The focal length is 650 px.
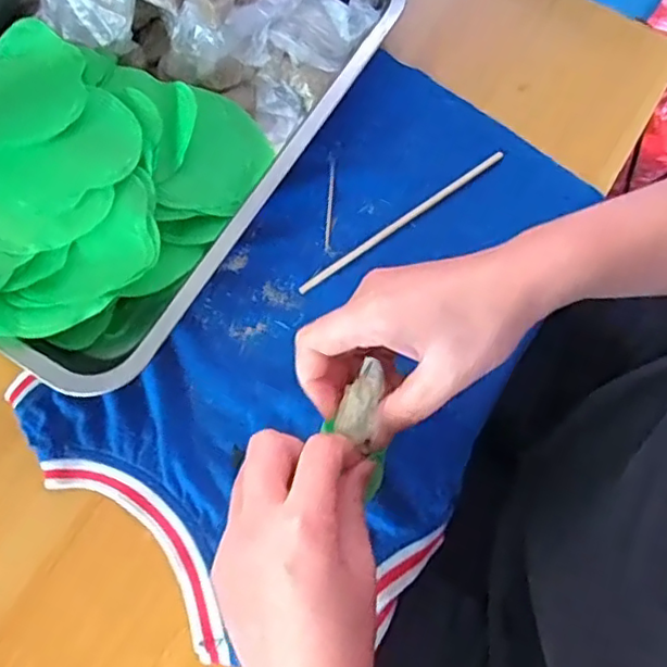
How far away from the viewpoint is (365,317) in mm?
305

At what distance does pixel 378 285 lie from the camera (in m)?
0.313

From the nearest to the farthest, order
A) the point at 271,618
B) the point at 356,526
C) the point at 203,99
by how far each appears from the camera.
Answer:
the point at 271,618 → the point at 356,526 → the point at 203,99

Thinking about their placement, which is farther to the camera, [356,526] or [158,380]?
[158,380]

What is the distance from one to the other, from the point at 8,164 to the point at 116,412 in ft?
0.527

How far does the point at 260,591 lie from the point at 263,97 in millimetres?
308

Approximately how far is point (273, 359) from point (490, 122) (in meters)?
0.226

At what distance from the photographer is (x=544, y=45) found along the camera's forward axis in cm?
52.8

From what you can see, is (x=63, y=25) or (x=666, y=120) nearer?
(x=63, y=25)

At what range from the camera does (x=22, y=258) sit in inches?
13.98

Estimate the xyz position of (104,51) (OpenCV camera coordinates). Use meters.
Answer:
(-0.161, -0.199, 0.433)

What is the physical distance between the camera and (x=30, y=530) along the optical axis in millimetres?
391

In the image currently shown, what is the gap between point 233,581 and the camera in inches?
11.63

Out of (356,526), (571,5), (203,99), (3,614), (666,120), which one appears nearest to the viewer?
(356,526)

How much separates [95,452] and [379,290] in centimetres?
19.5

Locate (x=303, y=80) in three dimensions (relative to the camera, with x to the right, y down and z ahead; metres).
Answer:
(-0.021, -0.175, 0.431)

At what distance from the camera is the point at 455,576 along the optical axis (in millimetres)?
423

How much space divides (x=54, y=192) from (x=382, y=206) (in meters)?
0.205

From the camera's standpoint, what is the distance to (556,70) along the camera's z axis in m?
0.534

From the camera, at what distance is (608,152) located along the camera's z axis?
0.548 metres

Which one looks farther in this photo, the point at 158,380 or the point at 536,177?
the point at 536,177

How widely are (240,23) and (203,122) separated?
7.6 centimetres

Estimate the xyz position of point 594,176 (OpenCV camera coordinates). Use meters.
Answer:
(0.226, -0.138, 0.560)
